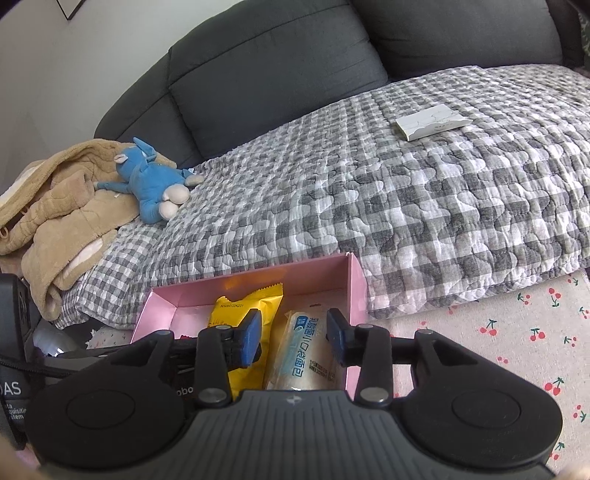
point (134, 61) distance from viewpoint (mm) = 781
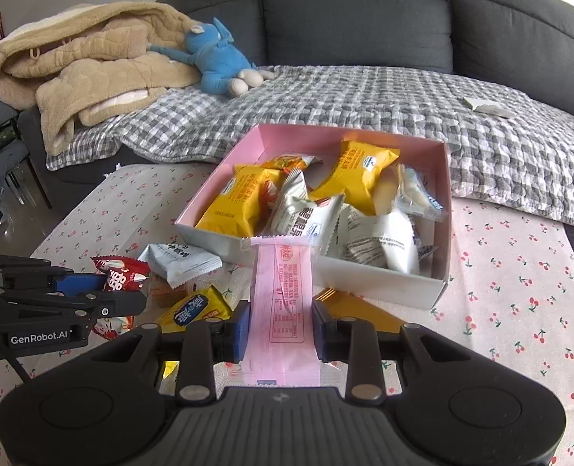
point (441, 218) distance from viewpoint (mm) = 235
